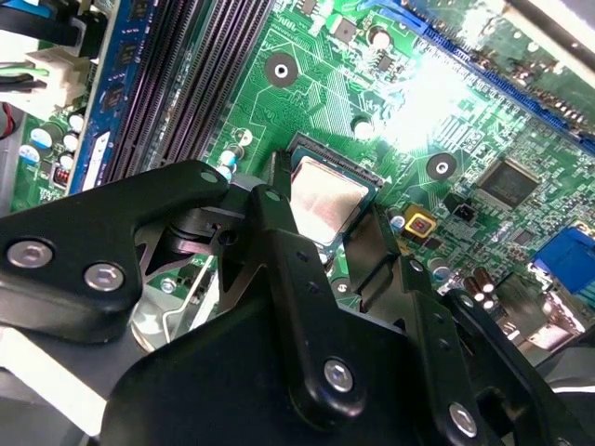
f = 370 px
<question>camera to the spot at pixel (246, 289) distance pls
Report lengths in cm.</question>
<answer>9.5</answer>
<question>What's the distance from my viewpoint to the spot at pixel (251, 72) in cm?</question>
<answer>13.5</answer>
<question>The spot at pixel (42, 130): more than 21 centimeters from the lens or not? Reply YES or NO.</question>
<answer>NO.</answer>
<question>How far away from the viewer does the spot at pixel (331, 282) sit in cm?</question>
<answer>18.5</answer>
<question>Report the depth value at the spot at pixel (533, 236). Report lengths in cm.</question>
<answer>16.8</answer>
